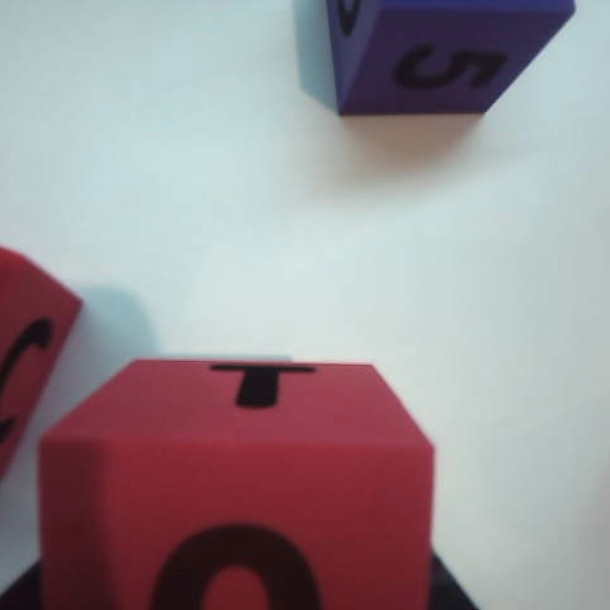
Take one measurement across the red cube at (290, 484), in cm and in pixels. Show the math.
Physical span ≈ 5.0 cm
Edge pixels: (40, 484), (431, 484)
Span in the image = 431 − 40 = 391 px
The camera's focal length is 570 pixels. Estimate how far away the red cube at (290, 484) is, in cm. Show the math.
Depth = focal length × physical span ÷ span in the image = 570 × 5.0 ÷ 391 = 7.3 cm
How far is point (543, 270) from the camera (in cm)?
18.6
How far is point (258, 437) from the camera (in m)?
0.076
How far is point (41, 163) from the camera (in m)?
0.168
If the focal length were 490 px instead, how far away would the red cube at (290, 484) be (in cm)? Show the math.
Depth = focal length × physical span ÷ span in the image = 490 × 5.0 ÷ 391 = 6.3 cm
